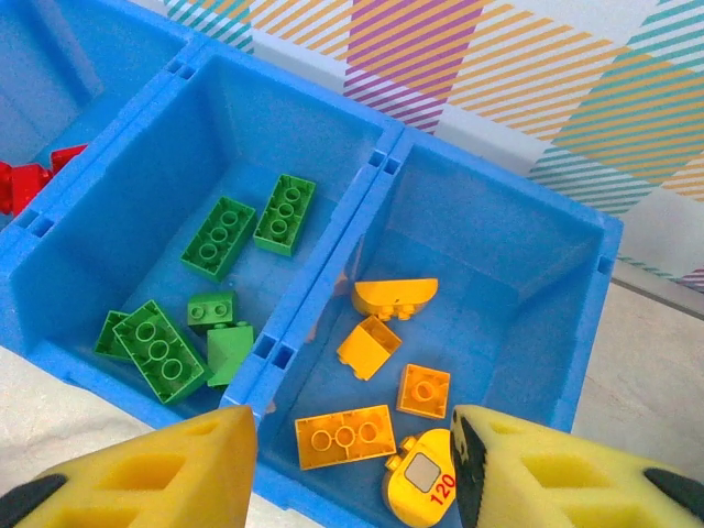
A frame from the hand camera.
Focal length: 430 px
If this image were projected onto a see-through screen, is the blue tray @ (519, 255) on the right or left for viewers on the projector's side?
[1] right [2] left
-> [1] right
Would the blue tray @ (519, 255) mostly fit inside a crop of the image's left half?
[1] no [2] yes
-> [1] no
